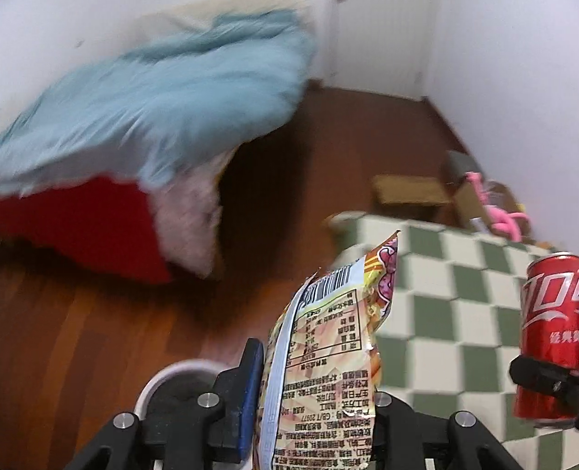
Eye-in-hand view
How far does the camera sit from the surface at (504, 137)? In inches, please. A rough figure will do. Around 42 in.
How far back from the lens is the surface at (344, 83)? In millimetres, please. Maybe 2290 mm.
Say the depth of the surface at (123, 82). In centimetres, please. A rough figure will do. It's 103 cm away.
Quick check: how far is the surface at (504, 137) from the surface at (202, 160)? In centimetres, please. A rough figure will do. ~142 cm
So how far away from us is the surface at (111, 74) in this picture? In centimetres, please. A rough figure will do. Its depth is about 117 cm.
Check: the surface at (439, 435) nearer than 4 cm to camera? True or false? false
